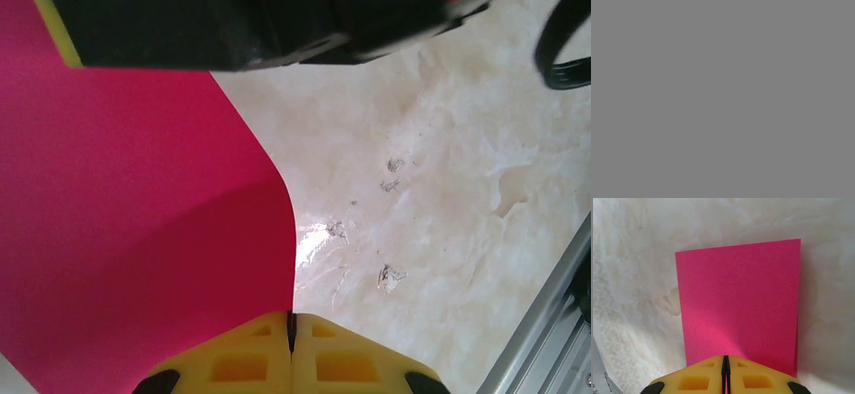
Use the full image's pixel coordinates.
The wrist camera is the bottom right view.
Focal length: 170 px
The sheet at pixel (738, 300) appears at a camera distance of 9.7 cm.
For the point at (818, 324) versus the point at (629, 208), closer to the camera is the point at (818, 324).
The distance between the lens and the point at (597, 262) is 28.5 cm.
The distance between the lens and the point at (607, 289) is 29.0 cm.
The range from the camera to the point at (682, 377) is 6.8 cm.
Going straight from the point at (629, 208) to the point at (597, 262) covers 17.1 cm.
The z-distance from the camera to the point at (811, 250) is 7.3 cm.
